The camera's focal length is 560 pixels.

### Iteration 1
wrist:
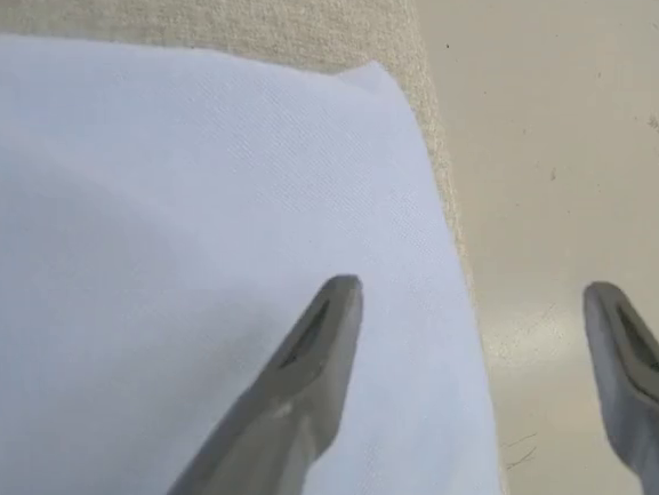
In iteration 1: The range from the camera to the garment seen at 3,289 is 13 centimeters.
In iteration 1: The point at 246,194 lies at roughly 16 centimeters from the camera.

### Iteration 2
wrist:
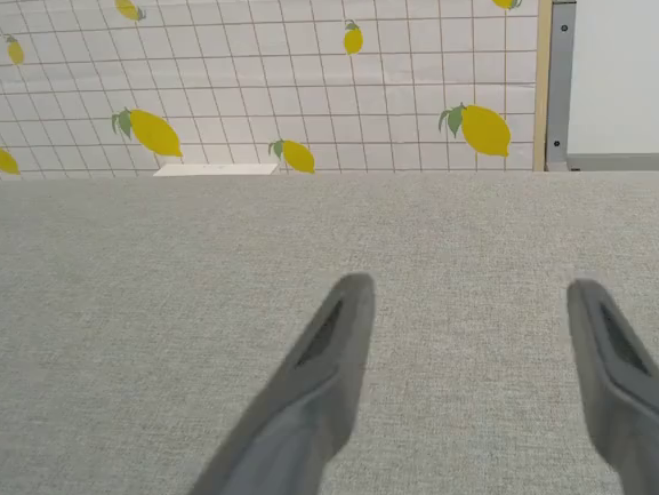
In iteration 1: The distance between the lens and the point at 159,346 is 14 centimeters.
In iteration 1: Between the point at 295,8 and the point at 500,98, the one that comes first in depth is the point at 295,8.

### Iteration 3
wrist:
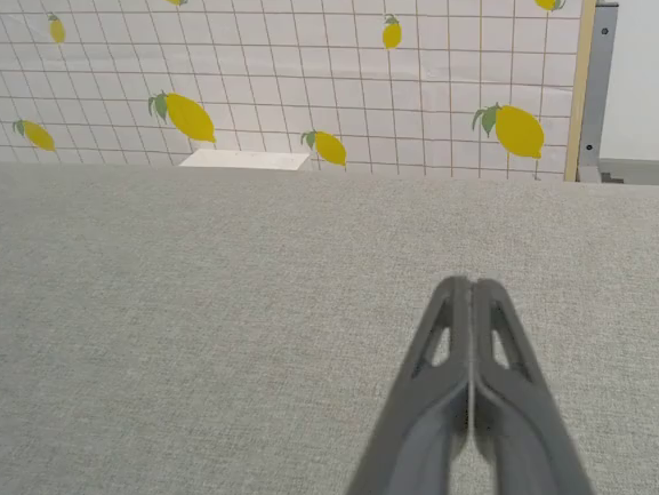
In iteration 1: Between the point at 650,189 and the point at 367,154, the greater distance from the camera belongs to the point at 650,189.
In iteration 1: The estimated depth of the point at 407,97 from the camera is 20 centimeters.
